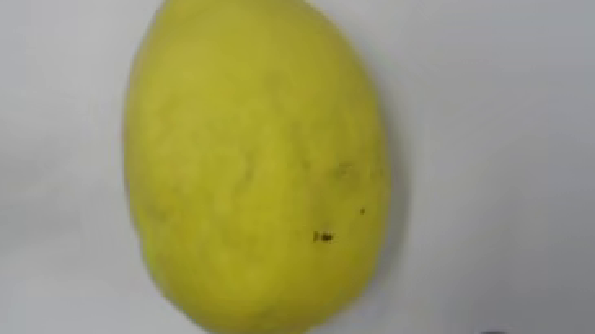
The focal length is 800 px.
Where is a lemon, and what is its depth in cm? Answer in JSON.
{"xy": [256, 158], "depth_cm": 15.8}
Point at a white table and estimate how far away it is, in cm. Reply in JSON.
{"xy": [561, 75], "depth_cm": 20.9}
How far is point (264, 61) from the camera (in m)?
0.161
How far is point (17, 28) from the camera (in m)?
0.219
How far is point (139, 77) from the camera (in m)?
0.175
